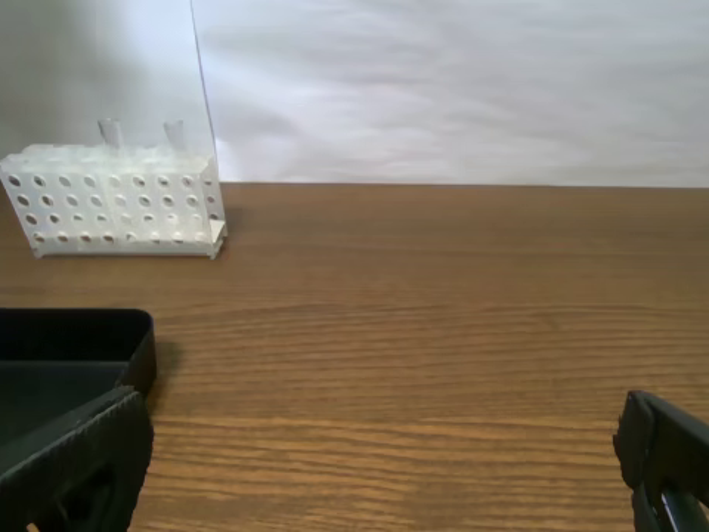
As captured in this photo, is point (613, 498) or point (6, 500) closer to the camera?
point (6, 500)

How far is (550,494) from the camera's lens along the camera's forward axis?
0.258m

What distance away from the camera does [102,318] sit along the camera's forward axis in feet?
1.111

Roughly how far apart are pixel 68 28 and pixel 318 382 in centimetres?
49.5

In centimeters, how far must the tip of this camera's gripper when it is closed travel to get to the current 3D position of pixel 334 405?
22.9

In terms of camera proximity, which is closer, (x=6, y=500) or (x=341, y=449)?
(x=6, y=500)

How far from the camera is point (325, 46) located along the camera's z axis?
54.5 cm

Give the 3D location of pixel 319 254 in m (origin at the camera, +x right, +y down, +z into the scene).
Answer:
(-0.033, -0.011, 0.480)

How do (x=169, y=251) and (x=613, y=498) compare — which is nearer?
(x=613, y=498)

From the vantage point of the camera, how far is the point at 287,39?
1.781ft

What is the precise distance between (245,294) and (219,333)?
5.2 centimetres

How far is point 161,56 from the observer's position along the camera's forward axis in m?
0.560

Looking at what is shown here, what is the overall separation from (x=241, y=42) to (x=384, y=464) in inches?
18.77

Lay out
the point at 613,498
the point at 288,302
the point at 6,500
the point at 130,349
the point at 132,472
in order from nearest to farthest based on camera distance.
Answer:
the point at 6,500, the point at 132,472, the point at 613,498, the point at 130,349, the point at 288,302

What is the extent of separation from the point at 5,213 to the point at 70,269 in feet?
0.575

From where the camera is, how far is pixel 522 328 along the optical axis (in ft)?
1.238

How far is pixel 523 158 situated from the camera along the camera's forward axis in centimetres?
60.2

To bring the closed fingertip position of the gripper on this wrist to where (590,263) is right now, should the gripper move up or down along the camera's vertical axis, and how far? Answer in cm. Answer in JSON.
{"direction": "up", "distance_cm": 3.2}

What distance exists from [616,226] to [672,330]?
0.594 feet

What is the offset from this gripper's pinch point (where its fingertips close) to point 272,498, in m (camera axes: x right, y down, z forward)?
(-0.051, 0.096, 0.165)

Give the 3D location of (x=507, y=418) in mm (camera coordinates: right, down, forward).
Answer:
(98, 98, 303)

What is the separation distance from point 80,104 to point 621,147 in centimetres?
66.2

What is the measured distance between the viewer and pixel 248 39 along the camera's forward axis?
21.47 inches

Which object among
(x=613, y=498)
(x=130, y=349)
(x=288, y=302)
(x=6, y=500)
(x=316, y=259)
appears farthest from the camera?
(x=316, y=259)

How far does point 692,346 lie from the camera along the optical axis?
356mm

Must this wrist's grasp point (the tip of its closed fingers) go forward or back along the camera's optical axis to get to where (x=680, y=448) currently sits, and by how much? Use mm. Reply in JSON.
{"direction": "back", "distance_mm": 23}

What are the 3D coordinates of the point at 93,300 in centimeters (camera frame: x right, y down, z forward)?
(-22.2, 3.0, 42.4)
